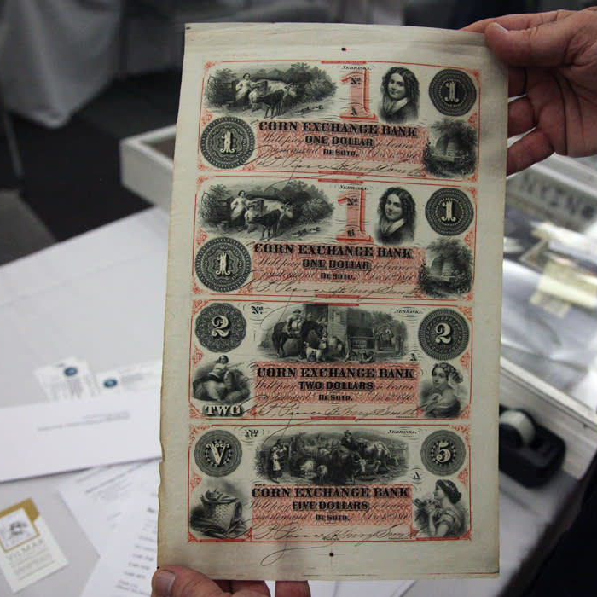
The distance from the camera to the aged paper located at (333, 305) is 539 mm.
The distance from the camera to the white envelope located at (63, 436) is 715 mm.
Seen from the camera, the surface at (196, 151) lies at a depth of 535 mm.
From the lens, the surface at (263, 215) is about 534 mm away.
The distance between the camera and the surface at (441, 288) comes out to 542 mm.
distance from the aged paper located at (333, 305) to the white envelope located at (63, 436) is roughly 333 mm
The picture puts the surface at (185, 449) at a depth of 531 mm.
